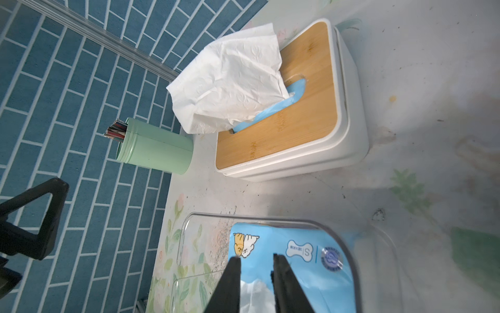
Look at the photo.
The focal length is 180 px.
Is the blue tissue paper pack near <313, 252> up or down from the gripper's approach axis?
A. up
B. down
B
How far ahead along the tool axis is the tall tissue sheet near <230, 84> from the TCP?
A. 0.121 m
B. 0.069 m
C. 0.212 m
A
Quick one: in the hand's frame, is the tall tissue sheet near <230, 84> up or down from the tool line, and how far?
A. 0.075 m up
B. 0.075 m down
A
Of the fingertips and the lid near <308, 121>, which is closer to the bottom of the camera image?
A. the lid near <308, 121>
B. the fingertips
B
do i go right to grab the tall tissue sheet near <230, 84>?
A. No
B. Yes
A
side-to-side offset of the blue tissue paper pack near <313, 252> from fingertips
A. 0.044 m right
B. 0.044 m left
A
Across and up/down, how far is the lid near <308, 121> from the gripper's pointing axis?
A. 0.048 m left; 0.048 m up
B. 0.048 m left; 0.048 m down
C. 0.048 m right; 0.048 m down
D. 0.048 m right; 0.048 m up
D
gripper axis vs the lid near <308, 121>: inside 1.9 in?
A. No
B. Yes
A
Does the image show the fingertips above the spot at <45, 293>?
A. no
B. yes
B
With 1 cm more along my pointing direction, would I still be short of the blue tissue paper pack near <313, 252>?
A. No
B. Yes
B
